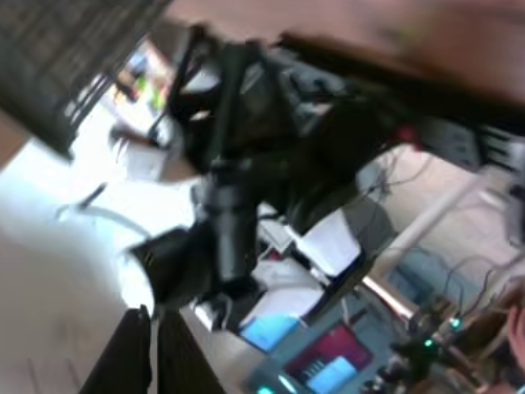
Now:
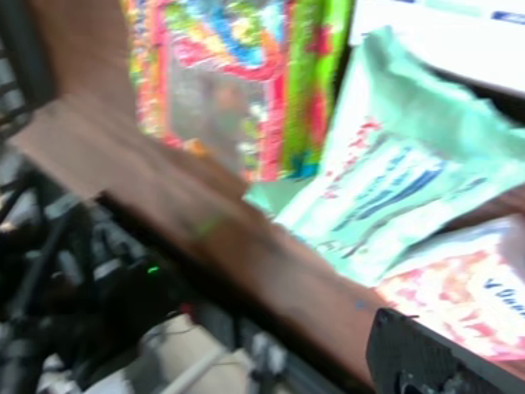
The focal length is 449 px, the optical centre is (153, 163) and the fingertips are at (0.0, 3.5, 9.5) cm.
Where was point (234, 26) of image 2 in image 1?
out of view
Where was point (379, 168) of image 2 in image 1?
out of view
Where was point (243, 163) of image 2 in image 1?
out of view
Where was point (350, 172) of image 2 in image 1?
out of view
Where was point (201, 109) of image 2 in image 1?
out of view
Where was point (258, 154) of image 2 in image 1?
out of view
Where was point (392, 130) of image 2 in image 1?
out of view
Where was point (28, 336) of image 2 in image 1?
[232, 182]
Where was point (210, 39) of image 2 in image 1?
out of view
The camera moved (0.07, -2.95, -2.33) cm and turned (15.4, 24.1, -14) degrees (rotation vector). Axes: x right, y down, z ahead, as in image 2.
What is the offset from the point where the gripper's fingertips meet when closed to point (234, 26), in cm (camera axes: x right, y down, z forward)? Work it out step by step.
In image 1: out of view, so can't triangulate
Depth by eye ≈ 21.5 cm
Right of the camera = (x − centre x) × depth ÷ focal length = (234 − 153) × 21.5 ÷ 449 = 3.9 cm
Down from the camera = (y − centre y) × depth ÷ focal length = (26 − 163) × 21.5 ÷ 449 = -6.6 cm
Offset = (right, down, depth) − fingertips = (3.9, -6.6, 21.5) − (0.0, 3.5, 9.5) = (3.9, -10.1, 12.0) cm
Between the fingers? no
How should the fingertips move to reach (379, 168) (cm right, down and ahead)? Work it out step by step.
In image 1: out of view, so can't triangulate
Depth by eye ≈ 18.9 cm
Right of the camera = (x − centre x) × depth ÷ focal length = (379 − 153) × 18.9 ÷ 449 = 9.5 cm
Down from the camera = (y − centre y) × depth ÷ focal length = (168 − 163) × 18.9 ÷ 449 = 0.2 cm
Offset = (right, down, depth) − fingertips = (9.5, 0.2, 18.9) − (0.0, 3.5, 9.5) = (9.5, -3.3, 9.4) cm
Between the fingers? no
